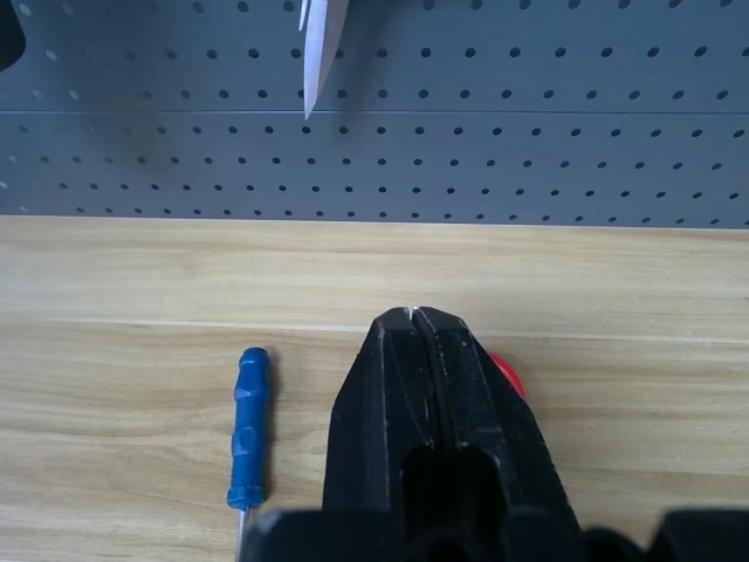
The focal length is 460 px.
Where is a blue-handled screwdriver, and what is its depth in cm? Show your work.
Pixel: (248, 426)
Opposite edges: (243, 531), (252, 348)
Apparent size = √((252 - 243)² + (531 - 348)²) = 183 px
Physical size ≈ 9.1 cm
Depth = focal length × physical size / apparent size = 460 × 9.1 / 183 = 22.9 cm
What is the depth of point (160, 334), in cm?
29.0
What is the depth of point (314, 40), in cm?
21.4
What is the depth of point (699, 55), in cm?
23.8
